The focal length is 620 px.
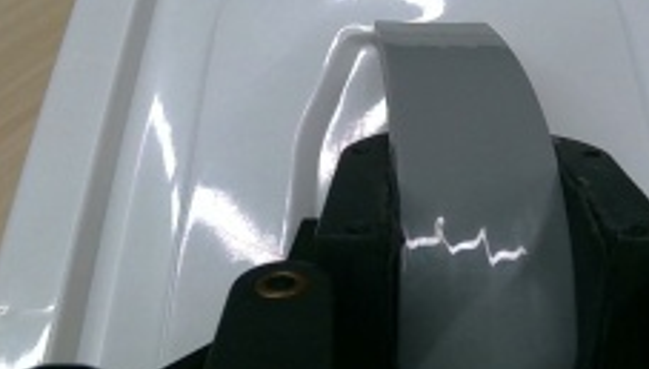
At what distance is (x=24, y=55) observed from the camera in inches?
14.36

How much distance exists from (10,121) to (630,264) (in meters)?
0.338

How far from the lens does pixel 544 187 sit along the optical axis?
99mm

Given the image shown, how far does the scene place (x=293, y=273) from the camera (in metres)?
0.081

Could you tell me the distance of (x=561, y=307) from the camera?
0.288 ft

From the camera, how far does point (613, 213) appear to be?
0.082 metres

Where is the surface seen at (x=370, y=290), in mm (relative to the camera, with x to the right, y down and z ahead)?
(6, 14, 85)

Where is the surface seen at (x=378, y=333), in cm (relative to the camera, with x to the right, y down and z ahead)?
(0.8, 2.0, 8.6)

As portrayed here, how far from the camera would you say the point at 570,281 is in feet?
0.292

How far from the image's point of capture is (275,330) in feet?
0.234

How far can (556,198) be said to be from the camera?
3.82 inches

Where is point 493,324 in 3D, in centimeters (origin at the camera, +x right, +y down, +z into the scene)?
(2.4, 2.0, 8.8)

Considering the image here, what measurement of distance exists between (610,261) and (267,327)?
0.144 ft

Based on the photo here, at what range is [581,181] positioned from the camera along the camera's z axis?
0.095 meters
